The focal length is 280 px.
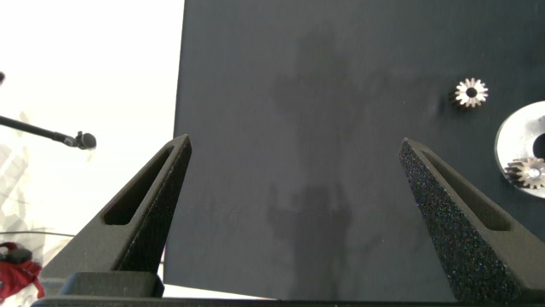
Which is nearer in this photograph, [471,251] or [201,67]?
[471,251]

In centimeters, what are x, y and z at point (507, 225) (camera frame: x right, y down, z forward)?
(6.8, 2.1, 7.9)

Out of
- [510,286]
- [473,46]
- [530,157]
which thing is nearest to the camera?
[510,286]

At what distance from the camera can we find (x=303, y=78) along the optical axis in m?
0.46

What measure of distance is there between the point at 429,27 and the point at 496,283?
47.3 centimetres

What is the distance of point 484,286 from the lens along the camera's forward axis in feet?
0.24

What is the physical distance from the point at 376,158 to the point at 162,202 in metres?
0.40

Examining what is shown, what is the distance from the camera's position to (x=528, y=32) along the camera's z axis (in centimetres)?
41.0

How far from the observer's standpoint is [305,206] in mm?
444

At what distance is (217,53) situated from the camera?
0.49 m

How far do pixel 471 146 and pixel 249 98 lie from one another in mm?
353

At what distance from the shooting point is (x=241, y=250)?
17.90 inches

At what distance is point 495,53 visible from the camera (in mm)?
415

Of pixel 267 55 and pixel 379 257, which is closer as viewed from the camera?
pixel 379 257

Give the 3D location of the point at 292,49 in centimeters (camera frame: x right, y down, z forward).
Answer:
(3.4, -17.4, 46.6)

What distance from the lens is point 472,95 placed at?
40.2cm

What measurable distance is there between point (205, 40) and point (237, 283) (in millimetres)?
422

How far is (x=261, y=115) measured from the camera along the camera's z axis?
1.530 ft

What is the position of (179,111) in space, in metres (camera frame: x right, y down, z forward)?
(-0.166, -0.075, 0.493)

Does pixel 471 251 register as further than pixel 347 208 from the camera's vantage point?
No

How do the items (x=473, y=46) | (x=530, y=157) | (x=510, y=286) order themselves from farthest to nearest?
(x=473, y=46) > (x=530, y=157) > (x=510, y=286)

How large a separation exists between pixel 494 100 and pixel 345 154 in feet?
0.77

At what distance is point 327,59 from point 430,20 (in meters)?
0.17
